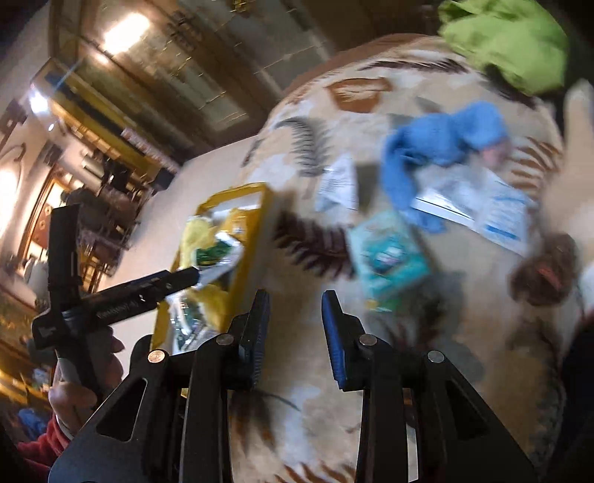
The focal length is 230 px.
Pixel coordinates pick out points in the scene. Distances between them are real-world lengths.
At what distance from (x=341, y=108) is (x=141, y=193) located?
12.041 ft

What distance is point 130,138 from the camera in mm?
1799

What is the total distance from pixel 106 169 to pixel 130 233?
1.092 m

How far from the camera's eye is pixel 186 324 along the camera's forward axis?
272 millimetres

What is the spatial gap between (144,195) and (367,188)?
3.627 m

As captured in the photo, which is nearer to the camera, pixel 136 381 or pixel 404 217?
pixel 136 381

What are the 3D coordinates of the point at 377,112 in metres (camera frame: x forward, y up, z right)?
(0.282, 0.191, 0.122)

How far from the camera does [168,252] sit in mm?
1507

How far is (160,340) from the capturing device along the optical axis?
31.7 cm

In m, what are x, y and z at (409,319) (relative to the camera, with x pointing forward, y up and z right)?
(0.170, -0.066, 0.099)

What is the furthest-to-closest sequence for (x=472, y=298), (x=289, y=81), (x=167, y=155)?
(x=167, y=155), (x=289, y=81), (x=472, y=298)

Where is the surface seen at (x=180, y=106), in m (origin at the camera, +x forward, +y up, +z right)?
(1.466, 1.115, -0.938)

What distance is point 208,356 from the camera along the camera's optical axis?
0.069 metres

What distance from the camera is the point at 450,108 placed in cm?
21.8

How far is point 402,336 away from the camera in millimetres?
167

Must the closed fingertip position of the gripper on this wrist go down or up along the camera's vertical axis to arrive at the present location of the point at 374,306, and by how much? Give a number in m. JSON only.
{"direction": "down", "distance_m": 0.020}

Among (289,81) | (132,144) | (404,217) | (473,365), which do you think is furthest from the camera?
(132,144)

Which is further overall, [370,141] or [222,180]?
[222,180]

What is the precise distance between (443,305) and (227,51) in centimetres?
139.4

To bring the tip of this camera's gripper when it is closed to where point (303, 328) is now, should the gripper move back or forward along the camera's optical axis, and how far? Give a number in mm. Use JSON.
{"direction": "forward", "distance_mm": 90}

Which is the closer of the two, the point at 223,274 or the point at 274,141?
the point at 223,274

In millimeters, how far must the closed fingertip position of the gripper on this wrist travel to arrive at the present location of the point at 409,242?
110

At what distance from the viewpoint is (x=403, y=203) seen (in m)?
0.201

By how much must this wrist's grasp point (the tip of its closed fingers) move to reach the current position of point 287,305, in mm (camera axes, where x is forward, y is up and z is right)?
(113, -32, -9)

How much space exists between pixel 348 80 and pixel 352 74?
31 millimetres

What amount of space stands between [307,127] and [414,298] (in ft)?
1.065

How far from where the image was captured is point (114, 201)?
2426mm
